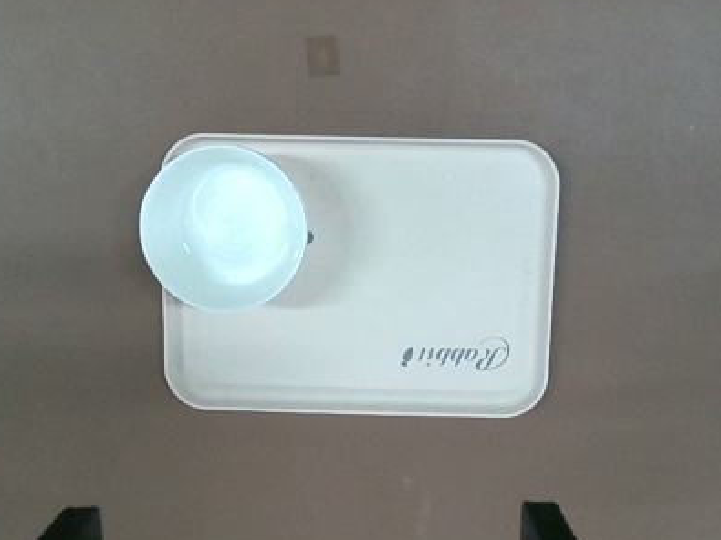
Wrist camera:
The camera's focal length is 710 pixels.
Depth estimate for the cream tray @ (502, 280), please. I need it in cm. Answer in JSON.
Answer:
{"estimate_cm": 55.9}
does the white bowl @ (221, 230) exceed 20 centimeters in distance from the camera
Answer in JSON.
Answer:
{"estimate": true}
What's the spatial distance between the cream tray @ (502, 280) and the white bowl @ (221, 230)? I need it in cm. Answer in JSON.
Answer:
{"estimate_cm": 22.2}
